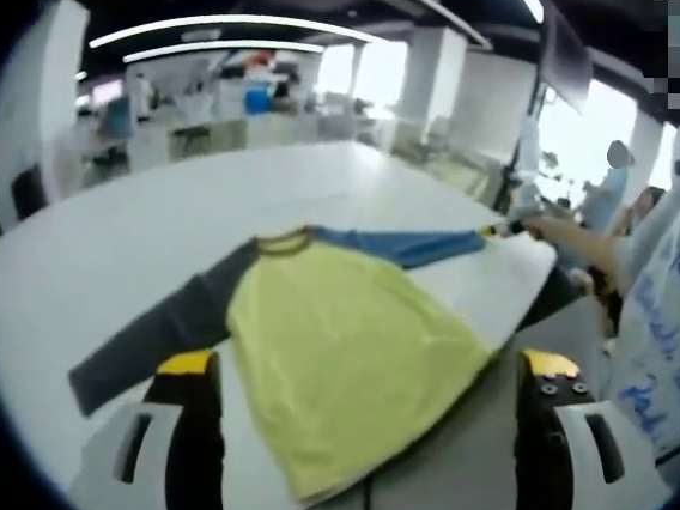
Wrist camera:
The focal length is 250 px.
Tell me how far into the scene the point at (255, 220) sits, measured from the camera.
Roughly 575 millimeters from the viewpoint.
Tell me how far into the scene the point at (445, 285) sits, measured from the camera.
Roughly 461 millimeters from the viewpoint.
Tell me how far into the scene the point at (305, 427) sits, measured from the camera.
Roughly 233 millimeters from the viewpoint.
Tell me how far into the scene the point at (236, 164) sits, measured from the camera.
Roughly 873 millimeters from the viewpoint.
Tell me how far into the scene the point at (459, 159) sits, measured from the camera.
Roughly 4253 millimeters from the viewpoint.
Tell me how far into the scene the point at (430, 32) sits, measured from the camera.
Roughly 2961 millimeters from the viewpoint.
